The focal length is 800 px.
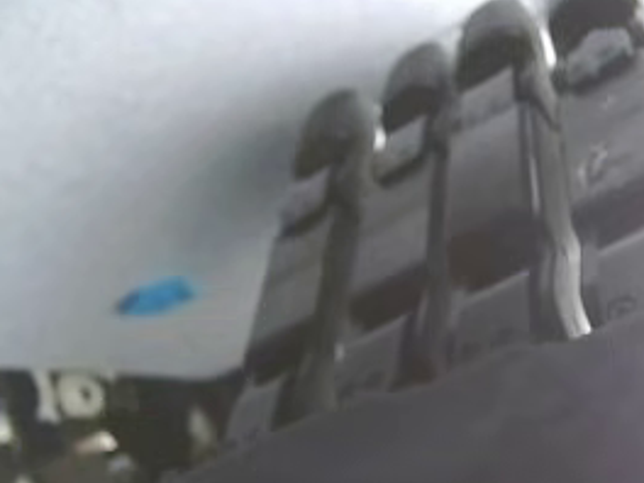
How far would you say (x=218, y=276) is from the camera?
591 millimetres

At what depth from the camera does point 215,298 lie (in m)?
0.645

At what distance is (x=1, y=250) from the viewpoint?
40.2 centimetres

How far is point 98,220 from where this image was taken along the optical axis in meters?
0.411

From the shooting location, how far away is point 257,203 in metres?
0.479

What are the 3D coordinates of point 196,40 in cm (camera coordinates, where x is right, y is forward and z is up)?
(-4.5, 29.5, 7.2)

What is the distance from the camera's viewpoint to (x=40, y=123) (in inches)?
12.07

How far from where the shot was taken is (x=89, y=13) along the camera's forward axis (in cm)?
26.0

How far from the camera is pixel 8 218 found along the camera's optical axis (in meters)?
0.370

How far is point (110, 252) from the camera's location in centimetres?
46.1
